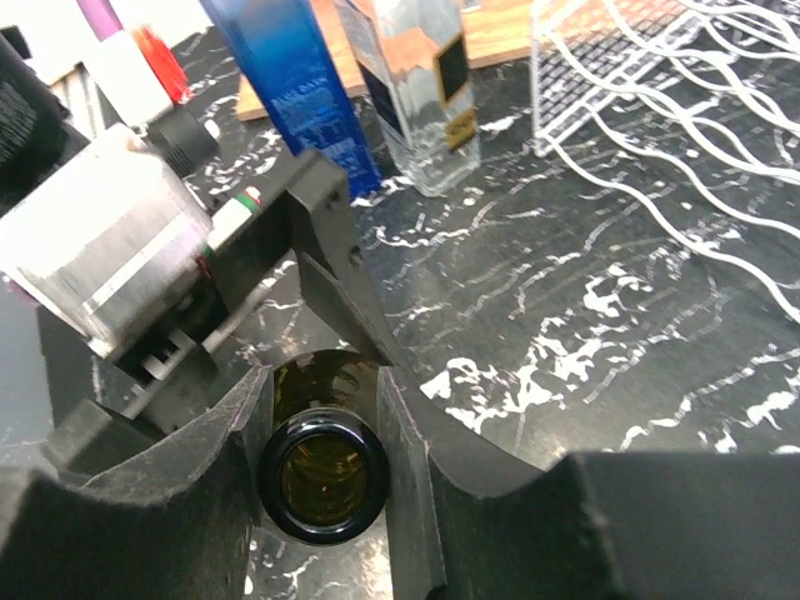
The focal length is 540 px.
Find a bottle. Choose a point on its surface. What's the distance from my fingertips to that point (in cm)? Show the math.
Where the fingertips would meet: at (327, 375), depth ≈ 14.9 cm
Bottle: at (405, 31), depth ≈ 33.6 cm
Ahead = object depth − fingertip depth = 33.6 − 14.9 = 18.7 cm
Right of the fingertips ≈ 4.6 cm
Down from the fingertips ≈ -18.9 cm
Total distance = √(ahead² + right² + down²) = √(18.7² + 4.6² + (-18.9)²) = 27.0 cm
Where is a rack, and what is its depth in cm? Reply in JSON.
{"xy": [611, 44], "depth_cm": 47.9}
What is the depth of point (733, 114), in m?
0.421
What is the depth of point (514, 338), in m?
0.407
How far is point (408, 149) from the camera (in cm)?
43.3
